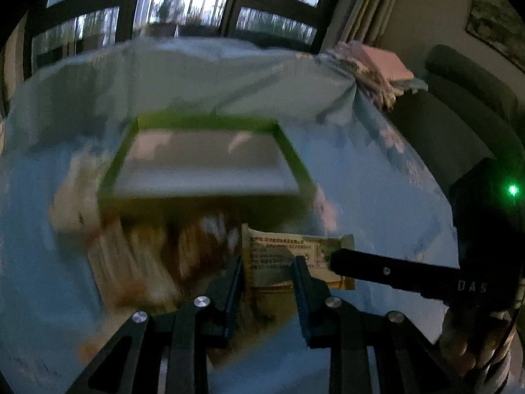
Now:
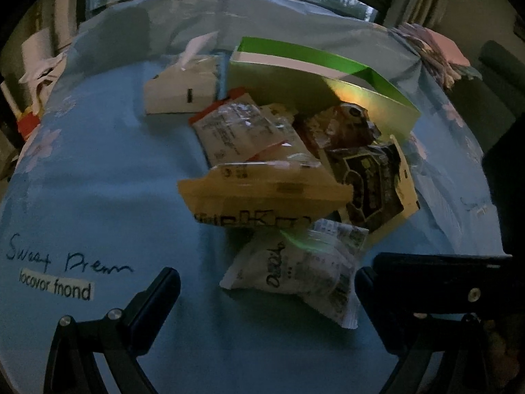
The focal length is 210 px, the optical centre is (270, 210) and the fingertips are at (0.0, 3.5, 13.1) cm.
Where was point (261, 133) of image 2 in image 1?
[124, 271]
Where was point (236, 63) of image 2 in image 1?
[101, 197]
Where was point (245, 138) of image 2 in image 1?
[114, 277]
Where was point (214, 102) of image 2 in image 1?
[99, 226]
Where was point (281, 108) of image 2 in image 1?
[149, 231]
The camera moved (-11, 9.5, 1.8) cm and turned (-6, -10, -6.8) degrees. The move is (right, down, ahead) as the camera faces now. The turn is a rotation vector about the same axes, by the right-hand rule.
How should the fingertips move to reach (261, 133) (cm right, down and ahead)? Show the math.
In image 1: (124, 271)
Lens distortion: too large to triangulate
Estimated depth ≈ 17.5 cm
Right of the camera ≈ -0.8 cm
Down from the camera ≈ -6.7 cm
Offset = (right, down, depth) − fingertips = (-0.8, -6.7, 17.5) − (0.0, 3.5, 13.1) = (-0.8, -10.2, 4.4) cm
Would closing now pinch that exact spot? no
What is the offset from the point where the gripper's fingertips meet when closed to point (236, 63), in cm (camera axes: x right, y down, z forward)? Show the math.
In image 1: (101, 197)
Lens distortion: too large to triangulate
Estimated depth ≈ 17.4 cm
Right of the camera ≈ -3.5 cm
Down from the camera ≈ -14.9 cm
Offset = (right, down, depth) − fingertips = (-3.5, -14.9, 17.4) − (0.0, 3.5, 13.1) = (-3.5, -18.4, 4.3) cm
Would closing now pinch that exact spot? no
